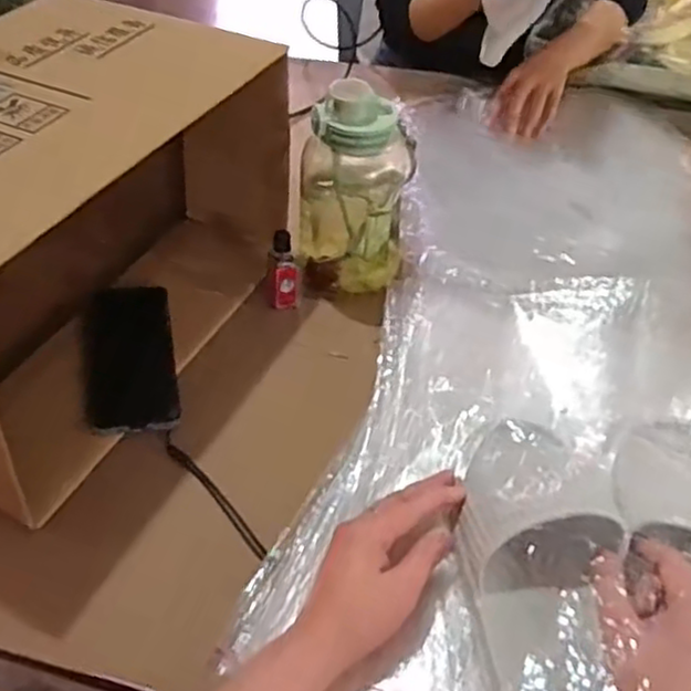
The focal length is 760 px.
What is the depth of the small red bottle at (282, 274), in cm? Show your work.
Opposite edges: (281, 229), (286, 310)
Actual span ≈ 8.2 cm
Span in pixels = sqrt((286 - 281)^2 + (310 - 229)^2) = 81 px
Distance = focal length * actual span / span in pixels = 760 * 8.2 / 81 = 76.9 cm
